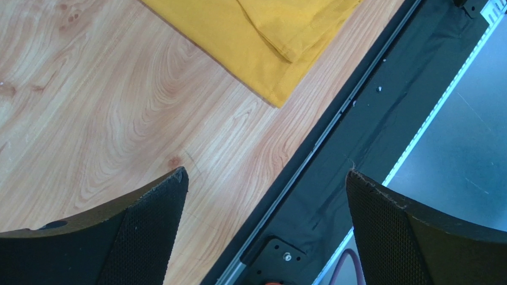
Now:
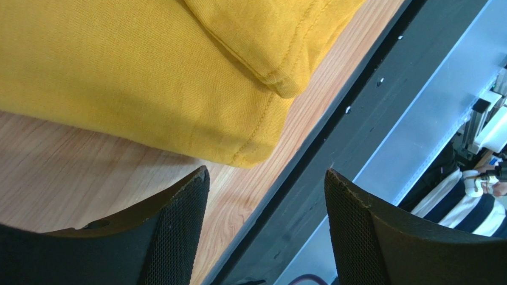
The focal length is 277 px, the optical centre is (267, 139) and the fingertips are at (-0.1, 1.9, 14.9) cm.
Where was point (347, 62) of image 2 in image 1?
[342, 68]
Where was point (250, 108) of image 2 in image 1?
[277, 67]
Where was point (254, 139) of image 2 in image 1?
[280, 84]
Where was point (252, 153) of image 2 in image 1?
[279, 92]
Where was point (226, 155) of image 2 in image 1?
[266, 90]
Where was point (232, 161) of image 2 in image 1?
[269, 95]
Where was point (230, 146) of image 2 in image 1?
[269, 85]
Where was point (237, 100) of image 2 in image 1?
[271, 63]
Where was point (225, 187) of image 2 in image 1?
[271, 121]
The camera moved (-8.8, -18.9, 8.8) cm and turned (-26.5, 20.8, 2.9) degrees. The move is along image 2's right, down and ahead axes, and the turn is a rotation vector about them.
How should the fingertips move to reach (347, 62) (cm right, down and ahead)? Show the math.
Same point in image 1: (342, 68)
Lens distortion: small
Without the rotation = (342, 68) rotated by (26.5, -20.8, -2.9) degrees = (235, -98)
Shift in y = -98 - 62 = -160 px
Pixels from centre = -98 - 139 = -237 px
Depth = (focal length * move down - pixels from centre * move ahead) / shift = (277 * (-18.9) - (-237) * 8.8) / (-160) = (-5235.3 - (-2085.6)) / (-160) = -3149.7 / (-160) = 19.7 cm
Right of the camera = (x - centre x) * depth / focal length = (347 - 267) * 19.7 / 277 = 5.7 cm
Down from the camera = (y - centre y) * depth / focal length = (62 - 139) * 19.7 / 277 = -5.5 cm
From the fingertips = (right, down, depth) - fingertips = (5.7, -5.5, 19.7) - (-0.1, 1.9, 14.9) = (5.8, -7.4, 4.8) cm
Between the fingers? no
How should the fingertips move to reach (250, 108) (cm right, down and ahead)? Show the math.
Same point in image 1: (277, 67)
Lens distortion: small
Without the rotation = (277, 67) rotated by (26.5, -20.8, -2.9) degrees = (149, -114)
Shift in y = -114 - 108 = -222 px
Pixels from centre = -114 - 139 = -253 px
Depth = (focal length * move down - pixels from centre * move ahead) / shift = (277 * (-18.9) - (-253) * 8.8) / (-222) = (-5235.3 - (-2226.4)) / (-222) = -3008.9 / (-222) = 13.6 cm
Right of the camera = (x - centre x) * depth / focal length = (250 - 267) * 13.6 / 277 = -0.8 cm
Down from the camera = (y - centre y) * depth / focal length = (108 - 139) * 13.6 / 277 = -1.5 cm
From the fingertips = (right, down, depth) - fingertips = (-0.8, -1.5, 13.6) - (-0.1, 1.9, 14.9) = (-0.7, -3.4, -1.3) cm
Between the fingers? no
